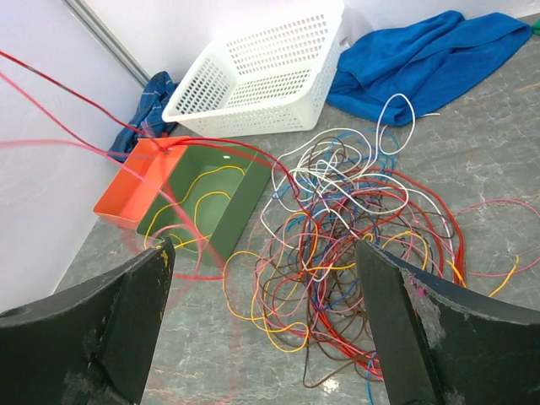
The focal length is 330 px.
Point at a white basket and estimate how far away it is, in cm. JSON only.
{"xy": [263, 82], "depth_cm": 75.2}
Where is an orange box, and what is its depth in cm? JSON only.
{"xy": [128, 197], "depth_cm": 75.3}
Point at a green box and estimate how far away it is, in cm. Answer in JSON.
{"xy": [222, 217], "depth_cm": 49.1}
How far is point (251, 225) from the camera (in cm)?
53.6
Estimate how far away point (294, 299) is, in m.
0.428
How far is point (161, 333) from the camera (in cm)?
50.2
